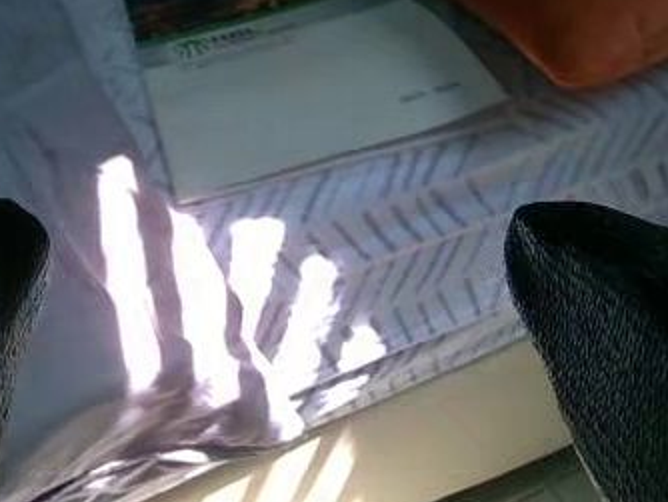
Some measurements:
> Is the surface at <161, 407> or the surface at <1, 13> the nearer one?
surface at <161, 407>
> the depth at the book at pixel <295, 63>? Measure in inches. Leave out the unit.
21.3
> Work out how far the surface at <345, 109> is from the camera's viewpoint. Measure in inches. Leave out the unit.
19.6
> Estimate the camera's range to the surface at <493, 5>. Measure in inches. Leave out the unit.
18.5
> Between the book at pixel <295, 63> and the surface at <493, 5>, what's the distance? Measure in inches. Leave out the unit.
5.4
> Work out how far the surface at <445, 87> is from the camera's viewpoint. Measure in inches. Leave out the unit.
19.7
> Report the depth value at the surface at <353, 383>. Measure in inches. Leave out the unit.
21.1
